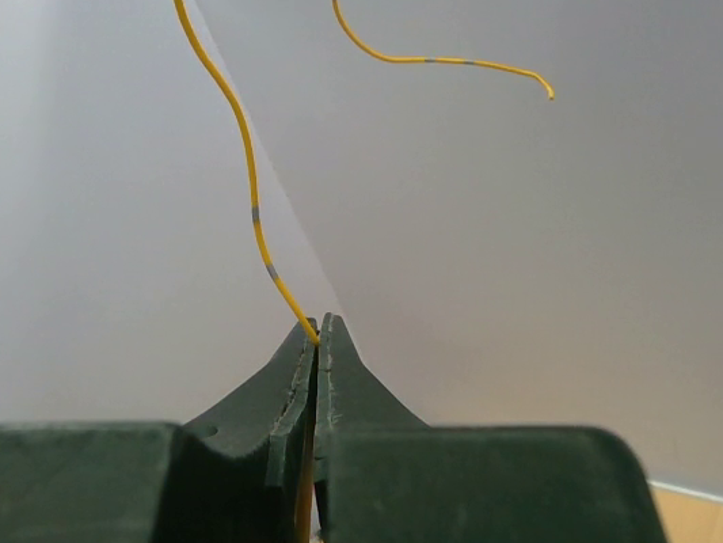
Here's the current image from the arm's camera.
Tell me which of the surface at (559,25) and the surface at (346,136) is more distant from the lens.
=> the surface at (346,136)
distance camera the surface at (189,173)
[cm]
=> 79.7 centimetres
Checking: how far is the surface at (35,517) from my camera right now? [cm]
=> 3.0 centimetres
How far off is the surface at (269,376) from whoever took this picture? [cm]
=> 10.0 centimetres
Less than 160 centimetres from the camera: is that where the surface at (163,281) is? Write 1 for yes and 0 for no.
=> 1
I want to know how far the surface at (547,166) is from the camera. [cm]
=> 59.8 centimetres
